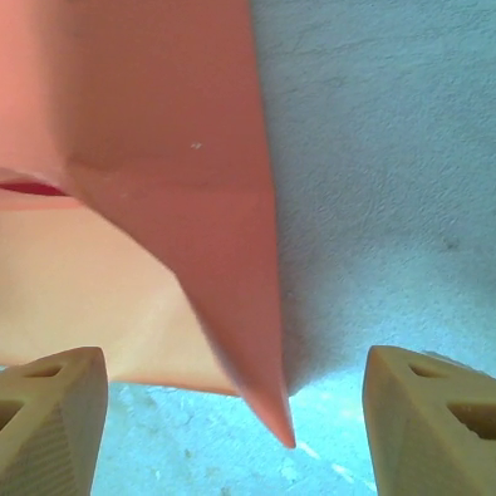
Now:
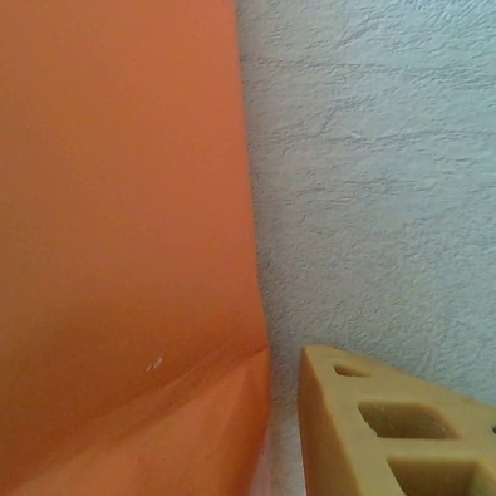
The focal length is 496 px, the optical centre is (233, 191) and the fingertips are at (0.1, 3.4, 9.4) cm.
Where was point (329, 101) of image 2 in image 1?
[300, 25]
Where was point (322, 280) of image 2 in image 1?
[298, 157]
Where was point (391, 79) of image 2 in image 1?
[341, 6]
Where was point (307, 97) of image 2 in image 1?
[285, 25]
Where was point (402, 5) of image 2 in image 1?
out of view
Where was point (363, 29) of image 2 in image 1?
out of view
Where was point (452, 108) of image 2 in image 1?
[381, 22]
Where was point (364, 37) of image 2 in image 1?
out of view
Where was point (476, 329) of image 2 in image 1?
[404, 176]
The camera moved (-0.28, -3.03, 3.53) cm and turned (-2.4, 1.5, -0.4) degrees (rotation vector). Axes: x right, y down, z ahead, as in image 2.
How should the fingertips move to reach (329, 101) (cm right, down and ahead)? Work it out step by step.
In image 1: (300, 25)
Lens distortion: small
With the camera's turn undone = (300, 25) rotated by (2.4, -1.5, 0.4) degrees = (289, 3)
Disparity in y = 3 - 101 = -98 px
Pixels from centre = 3 - 191 = -188 px
Depth = (focal length · move down - pixels from centre · move ahead) / disparity = (496 · (-3.03) - (-188) · 3.53) / (-98) = (-1502.88 - (-663.64)) / (-98) = -839.24 / (-98) = 8.6 cm
Right of the camera = (x - centre x) · depth / focal length = (329 - 233) · 8.6 / 496 = 1.7 cm
Down from the camera = (y - centre y) · depth / focal length = (101 - 191) · 8.6 / 496 = -1.6 cm
Offset = (right, down, depth) - fingertips = (1.7, -1.6, 8.6) - (0.1, 3.4, 9.4) = (1.6, -5.0, -0.8) cm
If I closed now, would that point be between the fingertips? no
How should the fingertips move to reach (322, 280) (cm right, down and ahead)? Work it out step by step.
In image 1: (298, 157)
Lens distortion: small
With the camera's turn undone = (298, 157) rotated by (2.4, -1.5, 0.4) degrees = (285, 137)
Disparity in y = 137 - 280 = -143 px
Pixels from centre = 137 - 191 = -54 px
Depth = (focal length · move down - pixels from centre · move ahead) / disparity = (496 · (-3.03) - (-54) · 3.53) / (-143) = (-1502.88 - (-190.62)) / (-143) = -1312.26 / (-143) = 9.2 cm
Right of the camera = (x - centre x) · depth / focal length = (322 - 233) · 9.2 / 496 = 1.7 cm
Down from the camera = (y - centre y) · depth / focal length = (280 - 191) · 9.2 / 496 = 1.7 cm
Offset = (right, down, depth) - fingertips = (1.7, 1.7, 9.2) - (0.1, 3.4, 9.4) = (1.6, -1.7, -0.2) cm
If I closed now, would that point be between the fingertips? maybe
